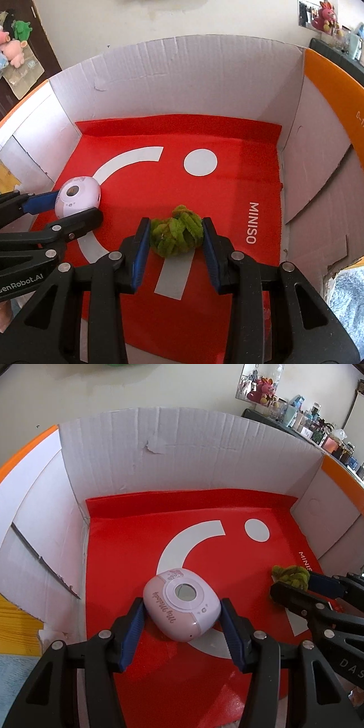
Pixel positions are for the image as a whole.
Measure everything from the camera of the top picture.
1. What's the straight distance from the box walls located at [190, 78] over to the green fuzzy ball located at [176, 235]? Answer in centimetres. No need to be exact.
13 centimetres
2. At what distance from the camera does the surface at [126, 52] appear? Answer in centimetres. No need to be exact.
12 centimetres
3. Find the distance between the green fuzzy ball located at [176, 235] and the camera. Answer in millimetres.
101 millimetres
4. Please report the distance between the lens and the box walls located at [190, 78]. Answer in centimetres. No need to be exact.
13 centimetres
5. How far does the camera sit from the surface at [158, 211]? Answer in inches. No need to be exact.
6 inches
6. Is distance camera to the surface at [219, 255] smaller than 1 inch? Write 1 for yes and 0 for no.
0
